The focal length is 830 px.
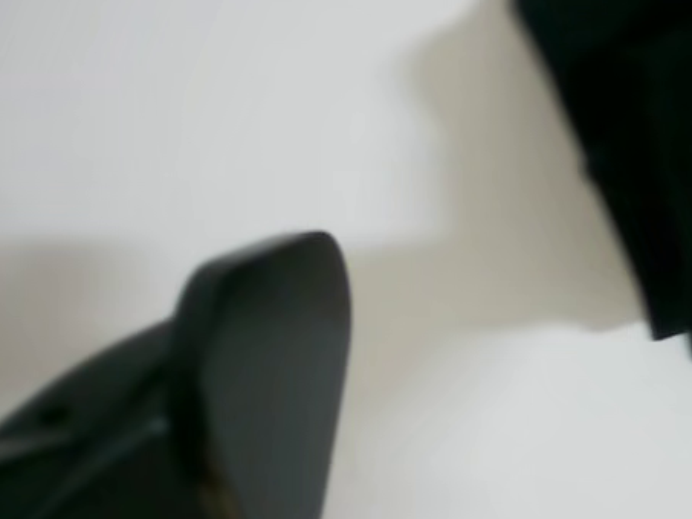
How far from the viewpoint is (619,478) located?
0.613 ft

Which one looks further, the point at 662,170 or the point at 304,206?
the point at 304,206

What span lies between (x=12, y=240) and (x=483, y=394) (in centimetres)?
14.5

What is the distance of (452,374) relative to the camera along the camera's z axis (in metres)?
0.207

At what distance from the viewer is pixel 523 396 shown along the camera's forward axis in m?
0.197

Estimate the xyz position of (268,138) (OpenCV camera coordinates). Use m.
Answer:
(-0.017, -0.029, 0.219)

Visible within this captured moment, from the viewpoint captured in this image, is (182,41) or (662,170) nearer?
(662,170)

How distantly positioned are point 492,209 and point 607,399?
0.051 metres

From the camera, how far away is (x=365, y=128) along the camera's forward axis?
204 mm

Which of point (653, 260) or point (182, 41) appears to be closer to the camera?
point (653, 260)

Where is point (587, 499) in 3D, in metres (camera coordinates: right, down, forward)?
(0.058, 0.059, 0.193)

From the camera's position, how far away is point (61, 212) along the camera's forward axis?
260mm

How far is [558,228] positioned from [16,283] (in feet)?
0.547

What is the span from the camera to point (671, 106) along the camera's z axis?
0.496 ft

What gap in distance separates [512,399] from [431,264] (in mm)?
38

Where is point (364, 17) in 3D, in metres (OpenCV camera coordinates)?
(0.005, -0.053, 0.197)

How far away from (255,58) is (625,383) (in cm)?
11.6

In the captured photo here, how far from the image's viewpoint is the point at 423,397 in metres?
0.214

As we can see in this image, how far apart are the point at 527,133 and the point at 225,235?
89mm

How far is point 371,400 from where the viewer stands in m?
0.223

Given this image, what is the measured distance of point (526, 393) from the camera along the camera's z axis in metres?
0.196
